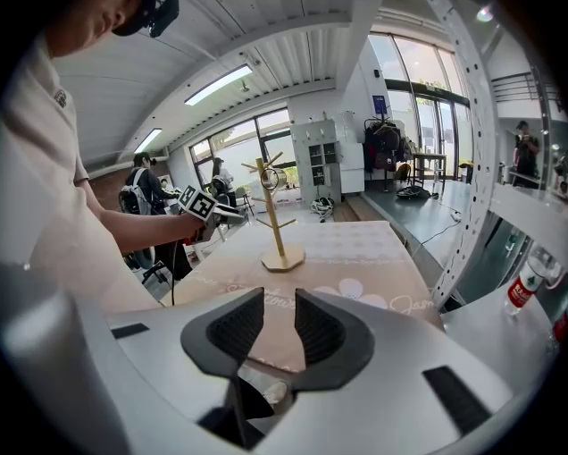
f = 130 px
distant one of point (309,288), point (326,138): point (326,138)
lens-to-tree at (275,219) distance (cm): 41.9
